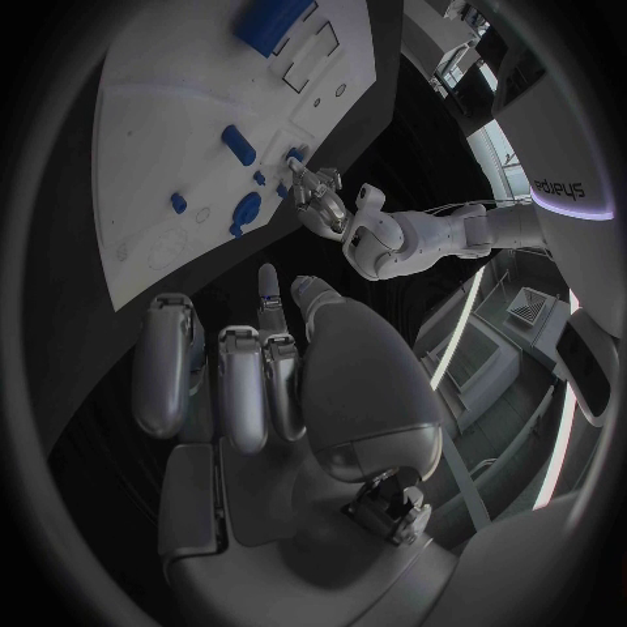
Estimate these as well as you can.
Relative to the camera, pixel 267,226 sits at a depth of 48cm.
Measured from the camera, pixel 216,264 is 38cm away.
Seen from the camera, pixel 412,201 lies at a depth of 106cm.
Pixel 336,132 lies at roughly 32cm from the camera.
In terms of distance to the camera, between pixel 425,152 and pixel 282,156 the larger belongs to pixel 425,152.
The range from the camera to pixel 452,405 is 164cm.
